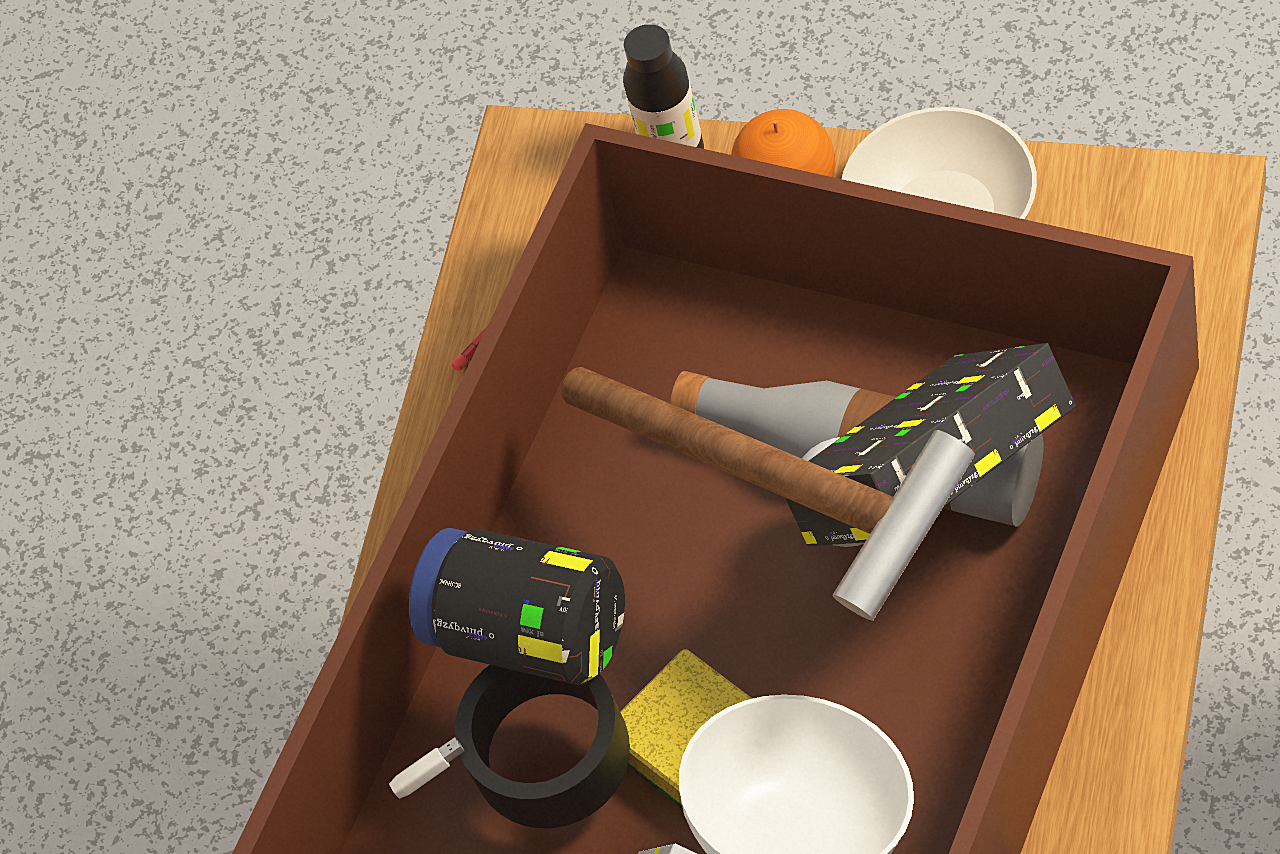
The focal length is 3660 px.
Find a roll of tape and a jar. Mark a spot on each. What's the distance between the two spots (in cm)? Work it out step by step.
Roll of tape: pixel (555, 793), depth ≈ 212.0 cm
Jar: pixel (517, 604), depth ≈ 209.7 cm
Gap in the image plane ≈ 11.3 cm
Depth gap = 212.0 - 209.7 = 2.3 cm
Straight-line distance = √(gap in the image plane² + depth gap²) = √(11.3² + 2.3²) = 11.5 cm
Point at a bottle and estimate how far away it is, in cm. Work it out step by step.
Location: (659, 88)
Edges: (627, 98), (689, 82)
Size in pixels = √((689 - 627)² + (98 - 82)²) = 64 px
Real size ≈ 4.2 cm
Depth = focal length × real size / size in pixels = 3660 × 4.2 / 64 = 240.2 cm
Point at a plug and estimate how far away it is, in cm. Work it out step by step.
Location: (425, 768)
Edges: (393, 791), (460, 744)
Size in pixels = √((460 - 393)² + (791 - 744)²) = 82 px
Real size ≈ 4.8 cm
Depth = focal length × real size / size in pixels = 3660 × 4.8 / 82 = 214.2 cm
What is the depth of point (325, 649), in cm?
309.5
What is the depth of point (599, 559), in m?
2.112
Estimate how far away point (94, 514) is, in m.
3.209
